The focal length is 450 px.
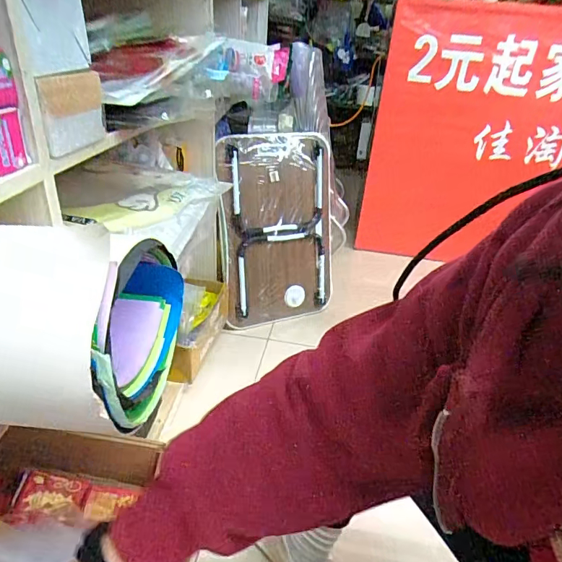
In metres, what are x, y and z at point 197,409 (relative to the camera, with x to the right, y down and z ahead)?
(-0.223, 0.342, 1.188)

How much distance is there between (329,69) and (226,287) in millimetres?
1585

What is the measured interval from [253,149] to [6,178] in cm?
98.5

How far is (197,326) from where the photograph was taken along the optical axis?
119.6 cm

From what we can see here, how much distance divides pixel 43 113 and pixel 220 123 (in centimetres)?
97.5

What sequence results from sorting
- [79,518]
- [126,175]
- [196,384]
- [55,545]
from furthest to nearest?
[196,384] → [126,175] → [79,518] → [55,545]

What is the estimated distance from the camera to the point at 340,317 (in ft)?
5.66

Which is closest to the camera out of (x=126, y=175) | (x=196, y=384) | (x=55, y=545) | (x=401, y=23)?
(x=55, y=545)

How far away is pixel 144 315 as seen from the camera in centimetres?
50.1

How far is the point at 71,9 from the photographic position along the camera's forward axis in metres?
0.48

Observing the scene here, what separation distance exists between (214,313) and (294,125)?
2.443 ft

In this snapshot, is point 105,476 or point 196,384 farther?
point 196,384

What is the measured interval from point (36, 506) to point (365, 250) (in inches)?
71.04

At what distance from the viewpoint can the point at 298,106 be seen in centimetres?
147.5

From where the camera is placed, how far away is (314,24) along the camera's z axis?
210.5 cm

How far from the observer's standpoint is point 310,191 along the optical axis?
1.48 m

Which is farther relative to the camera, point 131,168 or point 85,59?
point 131,168

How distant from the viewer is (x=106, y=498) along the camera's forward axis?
2.105ft

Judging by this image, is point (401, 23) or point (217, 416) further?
point (401, 23)

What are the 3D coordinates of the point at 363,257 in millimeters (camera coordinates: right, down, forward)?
(403, -114, 2180)

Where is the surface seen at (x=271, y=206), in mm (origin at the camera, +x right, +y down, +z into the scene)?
(-30, -239, 1446)

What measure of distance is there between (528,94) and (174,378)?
1567 mm

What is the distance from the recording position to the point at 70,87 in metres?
0.50
